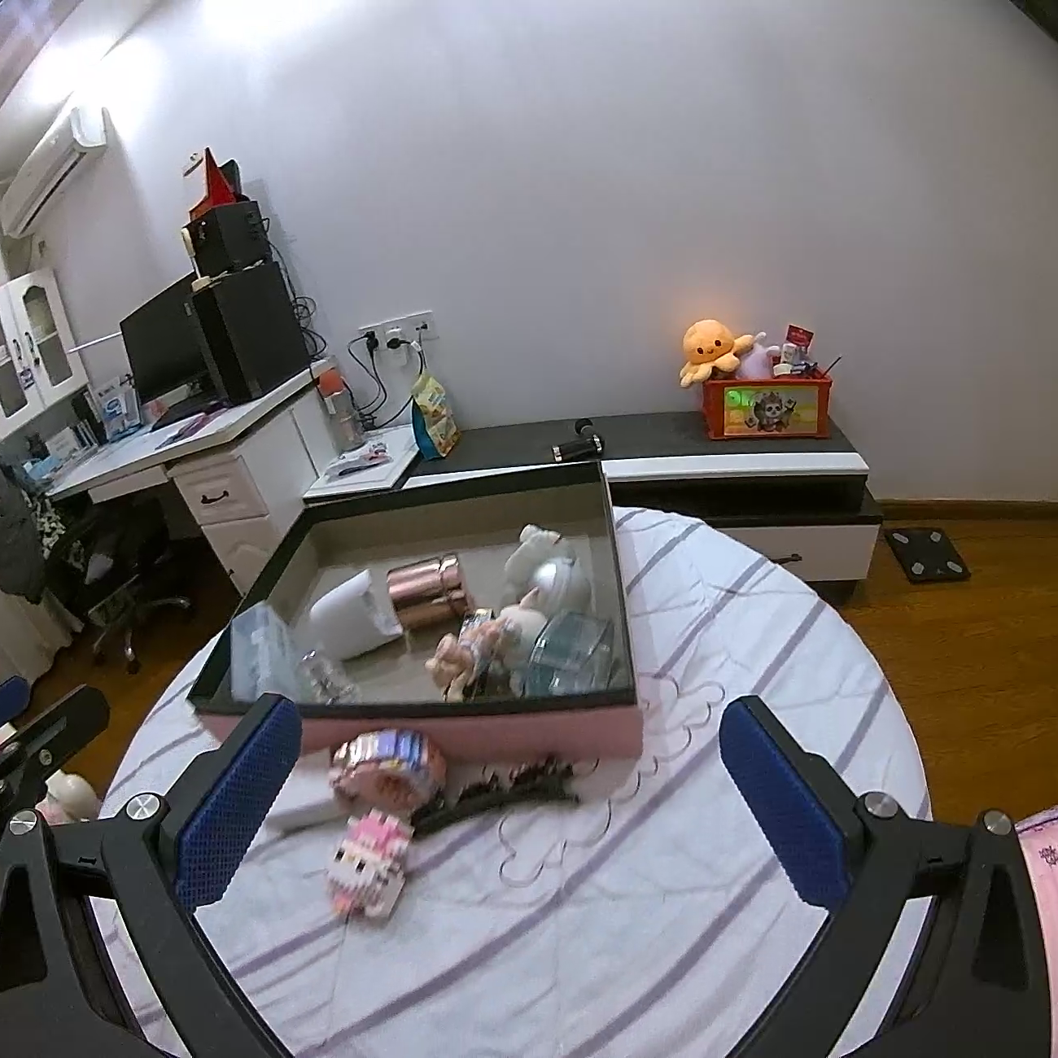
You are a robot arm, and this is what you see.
> If the rose-gold cylinder at (x=428, y=592) and the orange plush were packed into a tray keeping their left-to-right order from the photo, which end would the orange plush go in, left or right?
(a) left
(b) right
b
> If the orange plush were shoved sideways into the rose-gold cylinder at (x=428, y=592), which side of the orange plush would take the hit, left or right, as the camera sees it?
(a) right
(b) left
b
